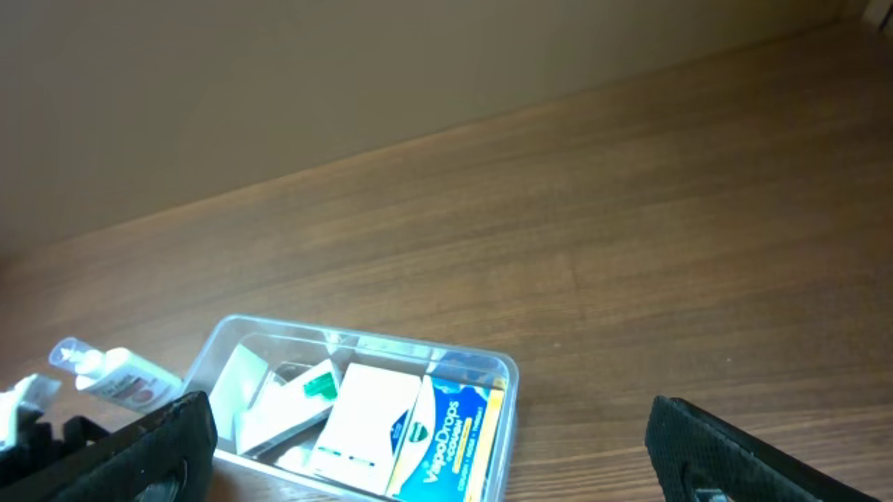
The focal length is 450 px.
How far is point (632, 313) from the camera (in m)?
0.46
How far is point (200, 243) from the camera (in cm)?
72.3
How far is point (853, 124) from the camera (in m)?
0.53
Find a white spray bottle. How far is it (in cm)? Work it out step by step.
Location: (119, 377)
Endpoints: (104, 398), (123, 348)
Apparent size = sqrt((123 - 104)^2 + (398 - 348)^2) = 53 px
Actual size ≈ 6.1 cm
Distance from the camera = focal length * actual size / apparent size = 450 * 6.1 / 53 = 51.8 cm
